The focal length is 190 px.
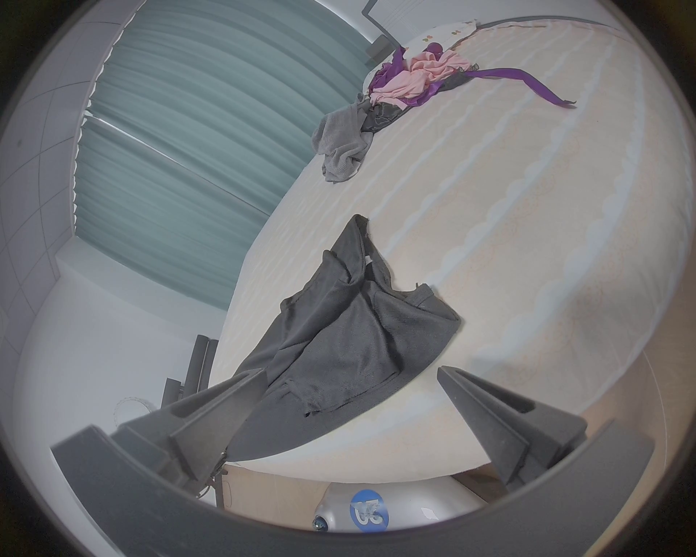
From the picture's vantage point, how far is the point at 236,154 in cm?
123.5

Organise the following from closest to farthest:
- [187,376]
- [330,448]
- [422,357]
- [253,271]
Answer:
[422,357]
[330,448]
[253,271]
[187,376]

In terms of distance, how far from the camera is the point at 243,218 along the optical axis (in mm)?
1632

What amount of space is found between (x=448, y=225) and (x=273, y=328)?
1.082ft

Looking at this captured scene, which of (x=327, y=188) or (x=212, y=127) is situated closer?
(x=327, y=188)

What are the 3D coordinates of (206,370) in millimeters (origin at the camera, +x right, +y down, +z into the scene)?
(-1646, 1068, 1733)

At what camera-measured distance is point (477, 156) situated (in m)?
0.161

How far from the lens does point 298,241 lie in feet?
1.560

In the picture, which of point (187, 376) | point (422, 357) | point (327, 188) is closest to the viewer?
point (422, 357)

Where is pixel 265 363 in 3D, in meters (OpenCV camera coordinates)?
(-0.155, 0.161, 0.320)

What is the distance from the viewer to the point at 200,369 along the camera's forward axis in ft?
5.545

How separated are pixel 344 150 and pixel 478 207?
1.127 feet

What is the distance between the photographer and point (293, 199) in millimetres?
829

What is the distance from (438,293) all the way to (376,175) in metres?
0.262

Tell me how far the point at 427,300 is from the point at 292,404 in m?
0.208

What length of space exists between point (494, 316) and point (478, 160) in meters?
0.169

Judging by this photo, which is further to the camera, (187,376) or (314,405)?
(187,376)

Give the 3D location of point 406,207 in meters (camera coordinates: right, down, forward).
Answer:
(0.073, -0.088, 0.219)

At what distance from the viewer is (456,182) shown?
173 millimetres

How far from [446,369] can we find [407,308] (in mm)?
65

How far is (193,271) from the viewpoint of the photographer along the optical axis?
1.872 meters

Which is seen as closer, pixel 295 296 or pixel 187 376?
pixel 295 296

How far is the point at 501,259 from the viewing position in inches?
4.49
